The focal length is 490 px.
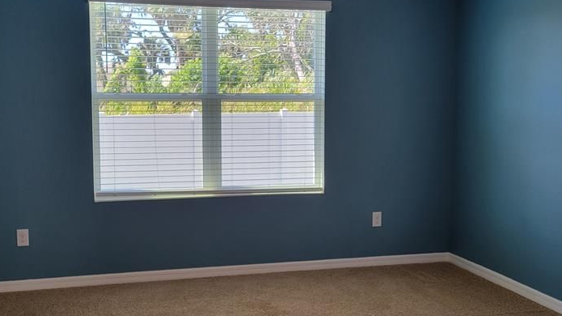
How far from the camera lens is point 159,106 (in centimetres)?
341

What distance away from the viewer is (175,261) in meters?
3.52

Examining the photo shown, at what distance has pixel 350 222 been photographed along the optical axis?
3850 millimetres

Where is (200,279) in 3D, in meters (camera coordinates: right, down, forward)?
(-0.59, 0.87, 3.52)

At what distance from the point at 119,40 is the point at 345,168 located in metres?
1.89

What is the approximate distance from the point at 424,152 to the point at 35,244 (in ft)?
9.70

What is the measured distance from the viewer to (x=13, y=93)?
3.14 meters

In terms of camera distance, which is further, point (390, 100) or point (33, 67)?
point (390, 100)

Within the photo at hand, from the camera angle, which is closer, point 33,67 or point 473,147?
point 33,67

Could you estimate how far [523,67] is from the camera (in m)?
3.33

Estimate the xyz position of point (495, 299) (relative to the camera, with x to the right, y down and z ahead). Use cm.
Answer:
(138, 91, 328)

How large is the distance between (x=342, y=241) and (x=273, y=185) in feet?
2.30

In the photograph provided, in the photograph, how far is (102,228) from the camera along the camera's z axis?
133 inches

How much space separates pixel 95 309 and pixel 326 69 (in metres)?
2.28

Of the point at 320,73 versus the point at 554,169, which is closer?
the point at 554,169

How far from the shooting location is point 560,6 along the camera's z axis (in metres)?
3.05

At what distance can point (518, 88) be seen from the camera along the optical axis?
338 cm

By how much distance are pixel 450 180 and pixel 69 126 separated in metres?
2.92

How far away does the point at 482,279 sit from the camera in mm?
3652

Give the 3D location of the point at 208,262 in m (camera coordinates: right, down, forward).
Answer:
(-0.54, 0.76, 3.58)

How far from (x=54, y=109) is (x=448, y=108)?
116 inches
